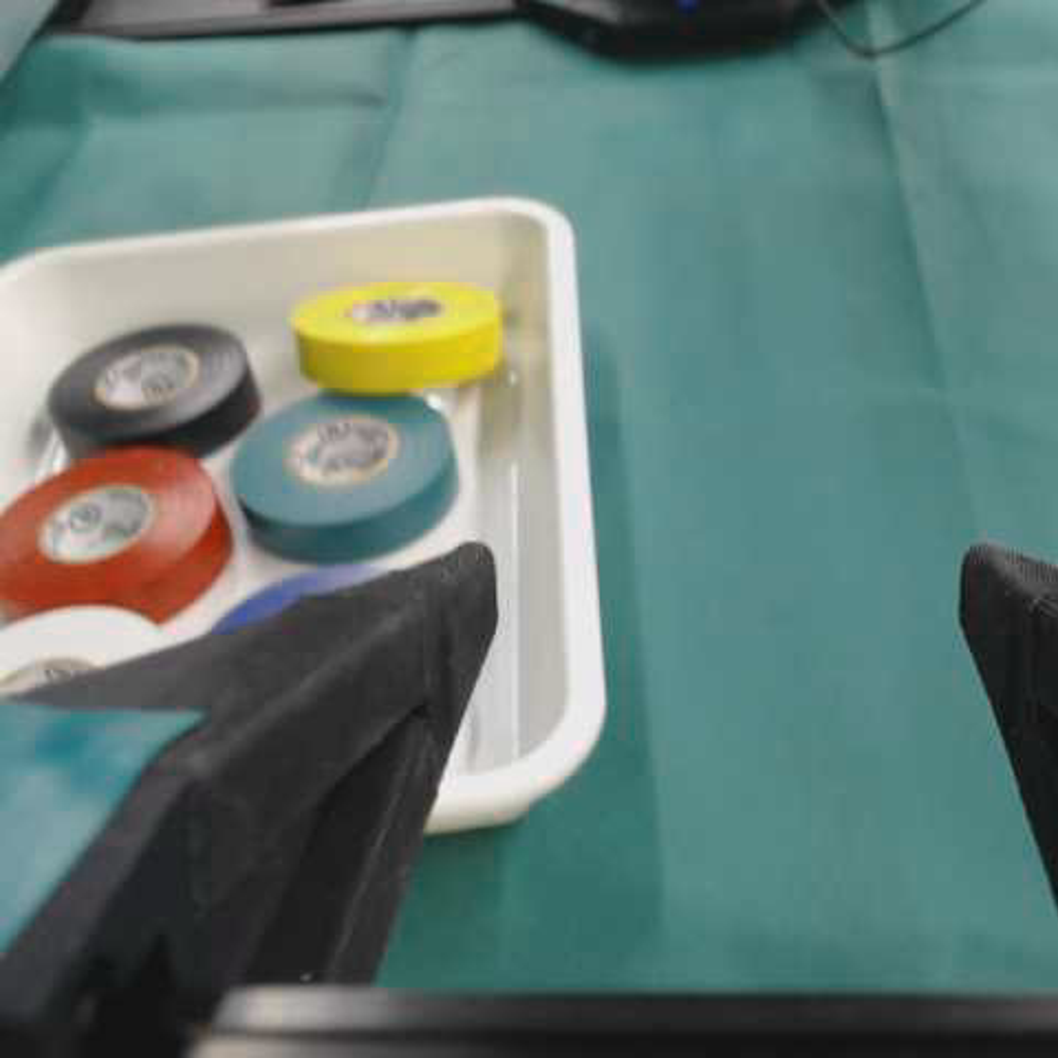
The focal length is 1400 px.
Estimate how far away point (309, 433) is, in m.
0.478
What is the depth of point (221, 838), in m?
0.099
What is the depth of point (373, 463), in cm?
48.0
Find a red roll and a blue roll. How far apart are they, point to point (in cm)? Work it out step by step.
Red roll: pixel (124, 530), depth ≈ 44.8 cm
Blue roll: pixel (340, 479), depth ≈ 47.5 cm
Difference across the image ≈ 6.5 cm
Depth difference = 47.5 - 44.8 = 2.7 cm
Distance = √(difference across the image² + depth difference²) = √(6.5² + 2.7²) = 7.0 cm
